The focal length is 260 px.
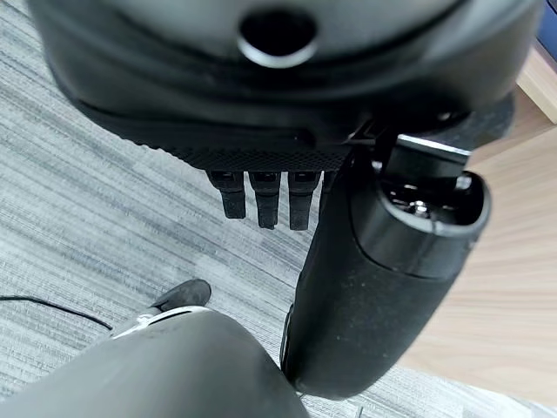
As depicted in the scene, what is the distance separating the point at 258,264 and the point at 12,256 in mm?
434

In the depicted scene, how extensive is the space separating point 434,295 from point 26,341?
0.64 m

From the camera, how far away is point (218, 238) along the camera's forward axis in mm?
571

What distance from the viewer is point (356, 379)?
0.239ft

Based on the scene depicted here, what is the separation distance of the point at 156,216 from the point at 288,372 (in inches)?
20.82

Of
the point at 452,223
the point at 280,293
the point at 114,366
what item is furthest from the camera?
the point at 280,293

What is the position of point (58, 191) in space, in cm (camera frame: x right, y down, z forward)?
(-43.4, -5.4, 49.1)

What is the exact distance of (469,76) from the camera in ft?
0.14

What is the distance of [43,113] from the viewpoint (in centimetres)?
50.3

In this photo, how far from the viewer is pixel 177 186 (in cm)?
56.1

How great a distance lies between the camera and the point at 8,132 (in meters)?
0.48

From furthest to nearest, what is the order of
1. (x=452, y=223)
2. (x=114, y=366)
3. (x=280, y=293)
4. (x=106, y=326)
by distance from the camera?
(x=280, y=293)
(x=106, y=326)
(x=114, y=366)
(x=452, y=223)

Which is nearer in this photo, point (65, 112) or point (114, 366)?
point (114, 366)

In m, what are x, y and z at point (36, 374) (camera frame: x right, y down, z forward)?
(-0.431, 0.260, 0.438)

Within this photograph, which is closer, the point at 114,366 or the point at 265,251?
the point at 114,366

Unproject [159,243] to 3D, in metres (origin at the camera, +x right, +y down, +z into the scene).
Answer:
(-0.264, 0.047, 0.529)

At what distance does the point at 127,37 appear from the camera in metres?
0.04

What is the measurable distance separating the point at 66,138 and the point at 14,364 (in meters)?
0.41

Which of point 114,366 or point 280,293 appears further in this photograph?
point 280,293

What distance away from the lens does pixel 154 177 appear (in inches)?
21.63

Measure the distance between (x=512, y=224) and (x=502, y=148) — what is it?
13.8 centimetres

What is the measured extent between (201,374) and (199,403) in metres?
0.01

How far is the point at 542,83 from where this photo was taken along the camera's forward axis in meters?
0.34
